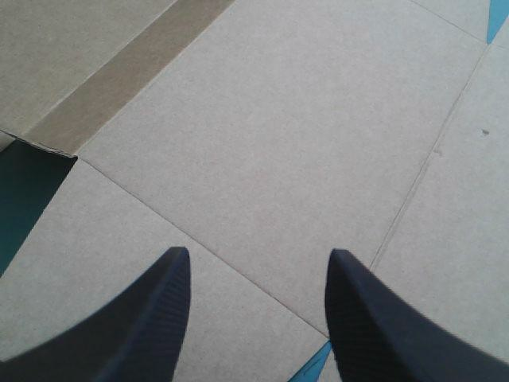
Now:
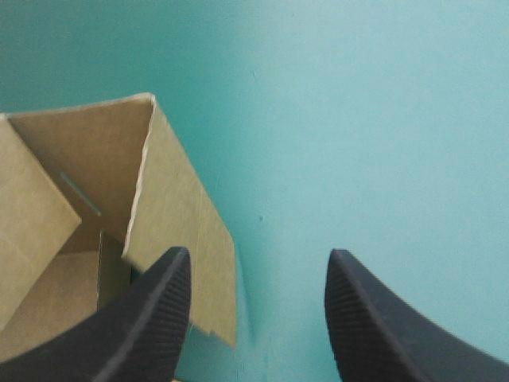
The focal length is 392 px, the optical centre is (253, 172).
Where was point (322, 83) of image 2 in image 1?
out of view
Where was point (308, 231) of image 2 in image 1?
[411, 48]
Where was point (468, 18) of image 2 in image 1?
out of view
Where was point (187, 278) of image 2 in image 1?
on the gripper
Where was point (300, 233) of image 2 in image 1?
[401, 48]
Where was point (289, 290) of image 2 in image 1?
[381, 90]
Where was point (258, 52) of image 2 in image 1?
out of view
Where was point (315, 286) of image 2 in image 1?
[411, 93]
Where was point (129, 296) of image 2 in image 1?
on the gripper
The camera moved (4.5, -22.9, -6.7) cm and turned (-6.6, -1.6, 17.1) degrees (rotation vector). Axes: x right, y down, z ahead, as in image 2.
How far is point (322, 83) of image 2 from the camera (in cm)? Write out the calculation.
Match in image 1: out of view, so can't triangulate
Estimated depth ≈ 43.3 cm
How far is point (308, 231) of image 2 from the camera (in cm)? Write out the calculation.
Match in image 1: (411, 48)
Lens distortion: small
With the camera's turn undone = (411, 48) rotated by (6.6, 1.6, -17.1) degrees = (379, -51)
Parallax in y = -51 - 231 = -282 px
Pixels from centre = -51 - 172 = -223 px
Depth = (focal length · move down - pixels from centre · move ahead) / parallax = (392 · (-22.9) - (-223) · (-6.7)) / (-282) = (-8976.8 - 1494.1) / (-282) = -10470.9 / (-282) = 37.1 cm
